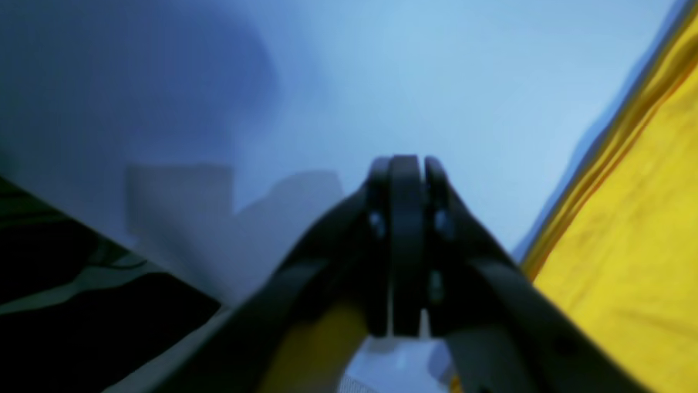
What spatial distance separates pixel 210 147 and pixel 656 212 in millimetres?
199

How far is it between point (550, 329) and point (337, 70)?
15.3cm

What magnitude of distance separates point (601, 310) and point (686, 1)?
13.2cm

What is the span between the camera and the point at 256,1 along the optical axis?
197 millimetres

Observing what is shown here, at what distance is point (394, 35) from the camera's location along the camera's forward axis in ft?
0.60

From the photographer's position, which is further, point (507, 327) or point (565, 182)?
point (565, 182)

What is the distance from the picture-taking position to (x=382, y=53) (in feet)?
0.60

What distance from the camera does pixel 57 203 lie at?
22.3cm

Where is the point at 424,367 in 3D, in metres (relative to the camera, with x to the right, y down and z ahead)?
(0.034, 0.077, 0.185)

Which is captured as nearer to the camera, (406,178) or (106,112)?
(406,178)

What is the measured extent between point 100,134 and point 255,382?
19.8 centimetres

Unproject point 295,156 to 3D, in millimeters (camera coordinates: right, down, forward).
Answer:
(-23, -18, 195)

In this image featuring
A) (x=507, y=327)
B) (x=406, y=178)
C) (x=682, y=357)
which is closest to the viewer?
(x=507, y=327)

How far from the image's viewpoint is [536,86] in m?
0.17

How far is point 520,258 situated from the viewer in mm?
173

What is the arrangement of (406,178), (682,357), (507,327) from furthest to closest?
(682,357), (406,178), (507,327)

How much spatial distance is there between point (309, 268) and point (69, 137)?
19.4 centimetres

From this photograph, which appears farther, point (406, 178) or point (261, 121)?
point (261, 121)

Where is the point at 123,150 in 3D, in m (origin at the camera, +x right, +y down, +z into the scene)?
(-0.105, -0.022, 0.214)

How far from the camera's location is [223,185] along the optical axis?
20.3 cm

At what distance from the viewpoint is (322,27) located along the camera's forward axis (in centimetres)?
19.0

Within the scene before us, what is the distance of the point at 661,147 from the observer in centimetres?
15.9

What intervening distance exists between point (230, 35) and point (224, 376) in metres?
0.17
